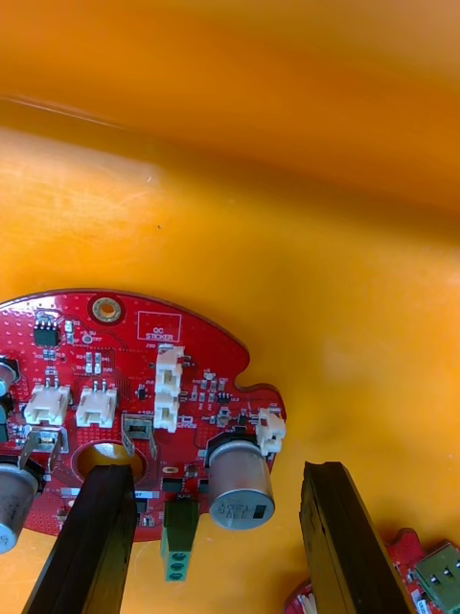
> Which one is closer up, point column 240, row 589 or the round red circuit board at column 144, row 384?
the round red circuit board at column 144, row 384
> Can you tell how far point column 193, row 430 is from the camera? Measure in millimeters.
about 100 mm
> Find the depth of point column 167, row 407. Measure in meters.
about 0.09 m
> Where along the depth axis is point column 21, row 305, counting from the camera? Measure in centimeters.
about 8 cm
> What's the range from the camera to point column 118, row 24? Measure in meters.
about 0.08 m
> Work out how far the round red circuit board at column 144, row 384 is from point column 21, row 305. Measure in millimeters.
about 33 mm
